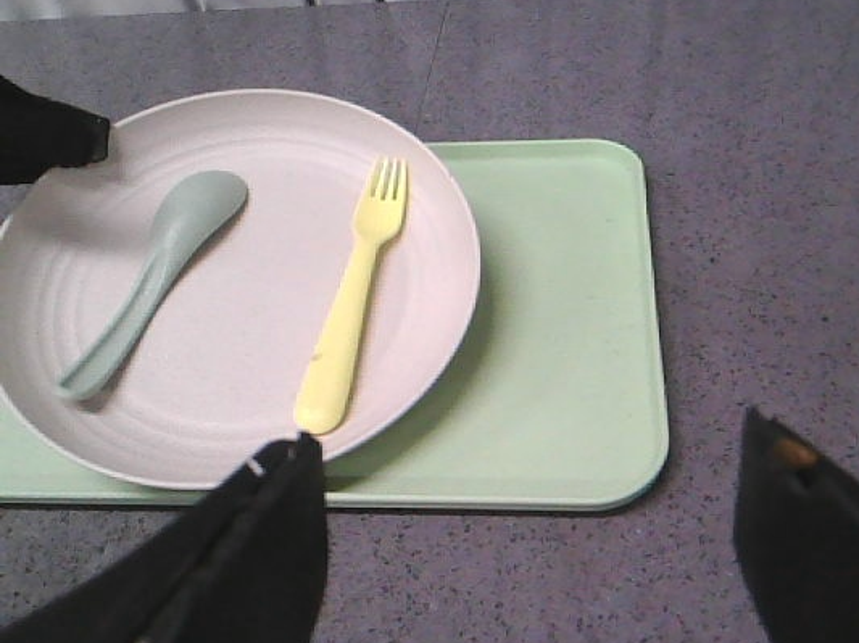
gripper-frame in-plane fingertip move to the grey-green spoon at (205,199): Left 18.2 cm and down 5.1 cm.
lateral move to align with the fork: Left 9.2 cm.
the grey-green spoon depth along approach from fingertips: 34.8 cm.
